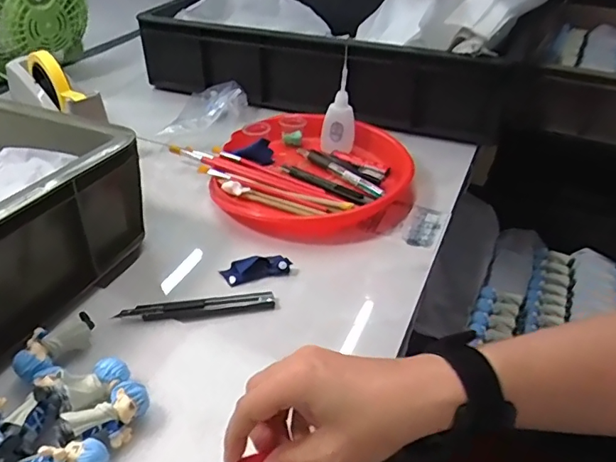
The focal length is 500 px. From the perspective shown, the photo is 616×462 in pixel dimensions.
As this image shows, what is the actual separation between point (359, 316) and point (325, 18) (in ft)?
2.65

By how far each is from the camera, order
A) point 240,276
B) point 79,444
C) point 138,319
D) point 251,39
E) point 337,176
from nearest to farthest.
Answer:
point 79,444
point 138,319
point 240,276
point 337,176
point 251,39

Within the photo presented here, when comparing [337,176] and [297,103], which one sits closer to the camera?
[337,176]

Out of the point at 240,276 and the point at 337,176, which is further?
the point at 337,176

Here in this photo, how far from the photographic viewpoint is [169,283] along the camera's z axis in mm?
505

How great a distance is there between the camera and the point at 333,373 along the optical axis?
0.931ft

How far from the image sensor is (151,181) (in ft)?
2.06

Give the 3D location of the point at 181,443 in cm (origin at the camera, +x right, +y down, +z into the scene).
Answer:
(-8.9, 14.9, 35.0)

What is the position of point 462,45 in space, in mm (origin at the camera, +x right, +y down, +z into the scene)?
(197, -238, 655)

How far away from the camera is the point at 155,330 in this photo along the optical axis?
1.392 feet

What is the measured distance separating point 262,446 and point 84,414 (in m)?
0.12

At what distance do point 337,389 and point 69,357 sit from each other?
0.24 metres

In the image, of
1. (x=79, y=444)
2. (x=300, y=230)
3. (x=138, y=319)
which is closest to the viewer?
(x=79, y=444)

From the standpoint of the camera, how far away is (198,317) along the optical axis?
0.44 m

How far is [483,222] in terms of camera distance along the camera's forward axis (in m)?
0.88

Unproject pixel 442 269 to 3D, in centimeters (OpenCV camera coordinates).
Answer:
(19.5, 5.6, 73.9)

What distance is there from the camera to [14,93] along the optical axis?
2.302 feet

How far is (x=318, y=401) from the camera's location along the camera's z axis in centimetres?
28.0

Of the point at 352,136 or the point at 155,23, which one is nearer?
the point at 352,136

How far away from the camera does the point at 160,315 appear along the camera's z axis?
1.433 ft

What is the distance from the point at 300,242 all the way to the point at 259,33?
356 mm

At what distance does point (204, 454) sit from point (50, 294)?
212 millimetres

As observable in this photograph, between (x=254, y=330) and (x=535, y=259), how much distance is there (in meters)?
0.60
